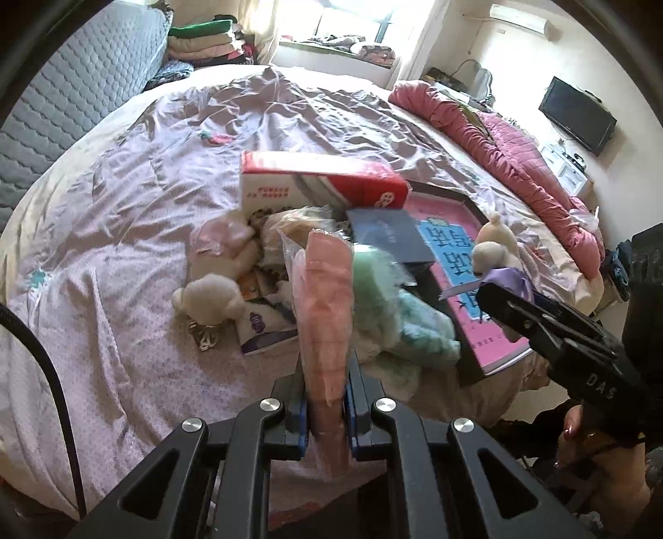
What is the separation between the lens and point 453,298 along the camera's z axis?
0.280 meters

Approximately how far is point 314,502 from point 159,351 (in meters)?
0.172

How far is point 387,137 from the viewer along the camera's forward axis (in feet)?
1.923

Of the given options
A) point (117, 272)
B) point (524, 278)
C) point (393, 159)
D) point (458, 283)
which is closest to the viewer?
point (524, 278)

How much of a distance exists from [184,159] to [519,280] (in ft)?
1.493

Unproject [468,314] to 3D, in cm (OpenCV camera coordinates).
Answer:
(16.6, 3.0, 27.0)

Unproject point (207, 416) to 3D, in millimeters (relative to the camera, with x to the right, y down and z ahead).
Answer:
(-84, 88, 147)

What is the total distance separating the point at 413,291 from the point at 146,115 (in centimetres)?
65.3

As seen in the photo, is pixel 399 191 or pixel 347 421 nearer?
pixel 347 421

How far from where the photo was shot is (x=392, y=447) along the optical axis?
0.060 metres

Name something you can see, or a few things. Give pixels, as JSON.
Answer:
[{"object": "lilac bed sheet", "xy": [103, 231]}]

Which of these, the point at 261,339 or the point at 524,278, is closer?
the point at 524,278

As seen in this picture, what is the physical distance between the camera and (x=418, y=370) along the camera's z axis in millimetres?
196

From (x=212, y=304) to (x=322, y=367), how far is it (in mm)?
123

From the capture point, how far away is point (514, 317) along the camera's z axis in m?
0.115

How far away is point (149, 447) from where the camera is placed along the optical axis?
119 millimetres

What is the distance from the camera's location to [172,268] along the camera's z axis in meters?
0.205

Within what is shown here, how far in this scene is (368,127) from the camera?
60.9cm
